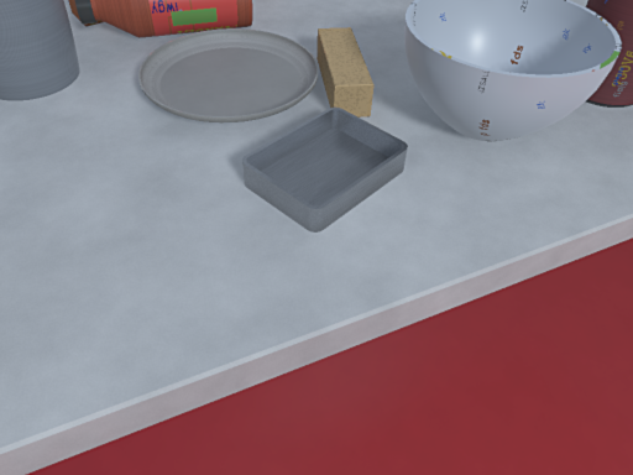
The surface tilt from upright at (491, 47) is 32°.
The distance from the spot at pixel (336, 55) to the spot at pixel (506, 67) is 14.5 cm.
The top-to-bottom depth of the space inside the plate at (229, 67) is 1.2 cm.
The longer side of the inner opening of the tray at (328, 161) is 9.3 cm.
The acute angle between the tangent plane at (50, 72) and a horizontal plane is 85°.
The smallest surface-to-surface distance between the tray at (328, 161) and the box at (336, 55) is 1.5 cm.
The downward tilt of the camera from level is 46°.
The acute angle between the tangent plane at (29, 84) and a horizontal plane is 84°.
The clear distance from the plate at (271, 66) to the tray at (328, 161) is 3.2 cm.
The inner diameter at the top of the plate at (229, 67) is 15.0 cm.
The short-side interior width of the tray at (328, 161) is 6.9 cm.
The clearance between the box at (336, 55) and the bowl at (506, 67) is 3.0 cm.
